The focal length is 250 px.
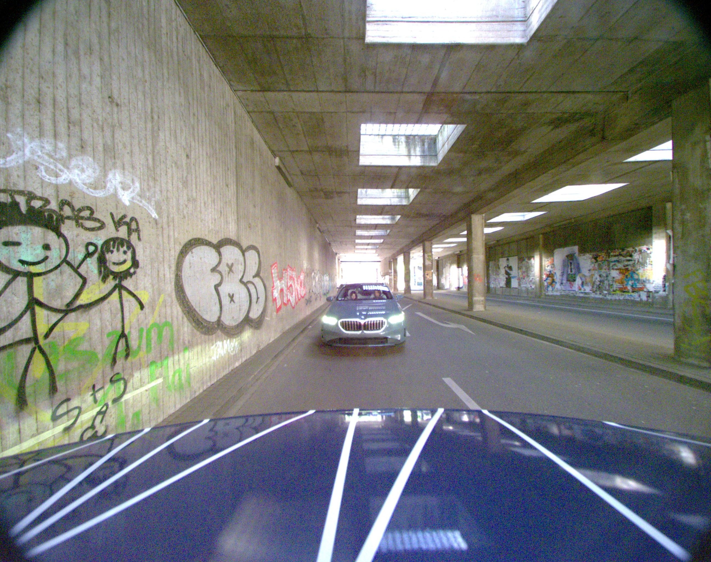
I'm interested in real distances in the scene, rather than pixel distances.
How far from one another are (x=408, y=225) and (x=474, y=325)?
8.11 meters

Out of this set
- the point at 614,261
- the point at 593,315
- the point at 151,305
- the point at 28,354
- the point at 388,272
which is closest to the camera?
the point at 28,354

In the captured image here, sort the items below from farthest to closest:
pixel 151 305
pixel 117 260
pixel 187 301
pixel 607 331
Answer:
pixel 607 331 > pixel 187 301 > pixel 151 305 > pixel 117 260

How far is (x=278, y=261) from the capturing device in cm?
705

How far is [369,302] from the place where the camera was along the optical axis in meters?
7.53

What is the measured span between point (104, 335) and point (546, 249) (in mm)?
21704

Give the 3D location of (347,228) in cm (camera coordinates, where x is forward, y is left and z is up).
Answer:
(1573, 59, 345)

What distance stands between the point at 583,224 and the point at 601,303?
4505 mm

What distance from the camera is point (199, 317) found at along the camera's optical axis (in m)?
3.41

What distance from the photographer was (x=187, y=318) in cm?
317

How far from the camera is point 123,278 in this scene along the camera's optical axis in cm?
233

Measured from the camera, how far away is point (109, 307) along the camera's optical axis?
2176 millimetres

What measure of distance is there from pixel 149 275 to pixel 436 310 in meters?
12.3

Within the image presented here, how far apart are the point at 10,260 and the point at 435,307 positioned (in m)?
13.6

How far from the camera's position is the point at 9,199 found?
1.56 m

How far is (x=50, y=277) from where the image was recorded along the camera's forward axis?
1756mm

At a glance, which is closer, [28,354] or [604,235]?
[28,354]

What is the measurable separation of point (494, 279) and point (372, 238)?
43.5 feet

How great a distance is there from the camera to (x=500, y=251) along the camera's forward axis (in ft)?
75.0

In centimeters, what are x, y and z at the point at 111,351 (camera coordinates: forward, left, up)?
(219, 215, -59)

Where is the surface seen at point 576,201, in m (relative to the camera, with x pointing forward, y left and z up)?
(11.08, -9.75, 3.64)

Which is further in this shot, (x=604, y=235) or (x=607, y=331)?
(x=604, y=235)

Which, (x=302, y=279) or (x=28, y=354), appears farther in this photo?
(x=302, y=279)
